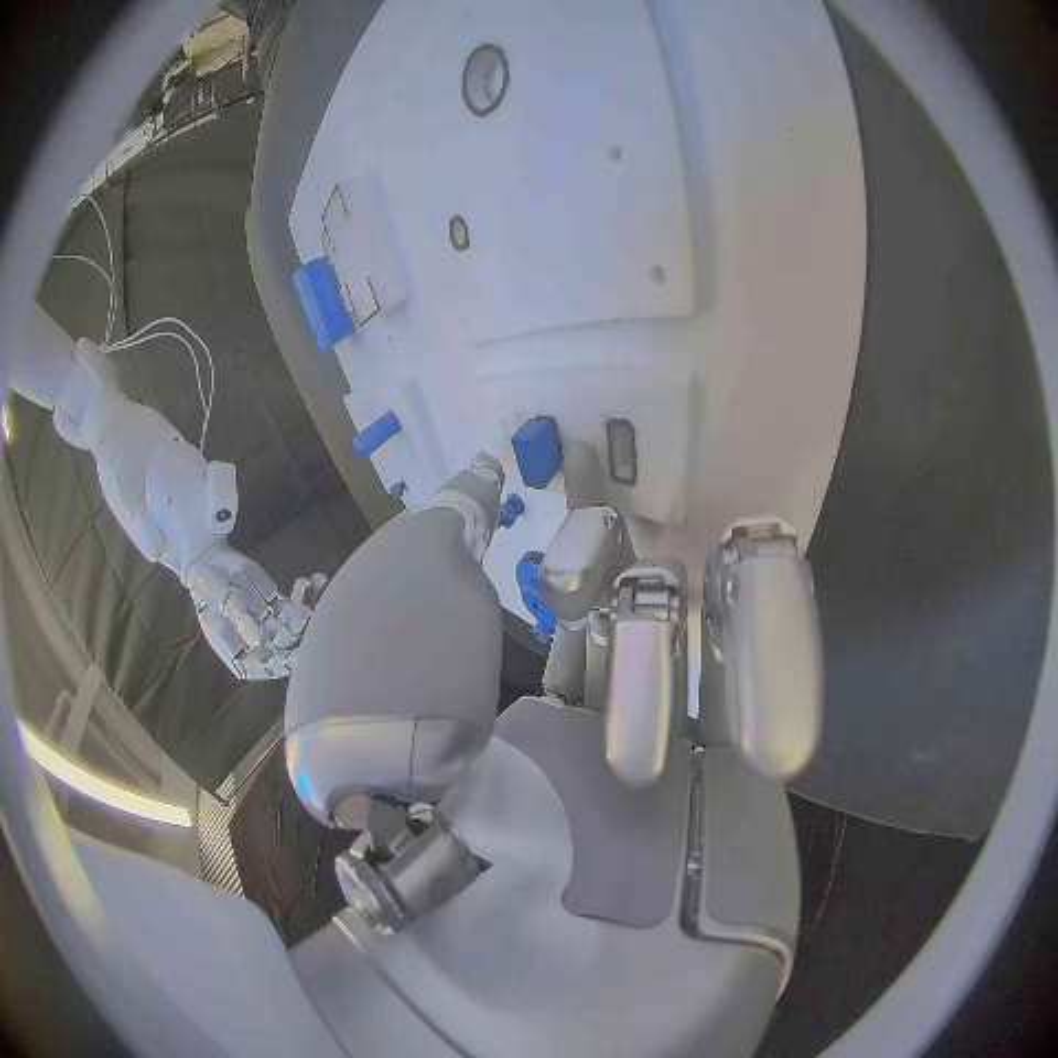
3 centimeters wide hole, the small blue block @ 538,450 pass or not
Yep.

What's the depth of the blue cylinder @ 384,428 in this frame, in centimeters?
About 20.5 centimeters.

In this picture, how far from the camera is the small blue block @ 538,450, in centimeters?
About 12.2 centimeters.

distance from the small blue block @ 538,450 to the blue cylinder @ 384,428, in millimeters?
About 145 millimeters.

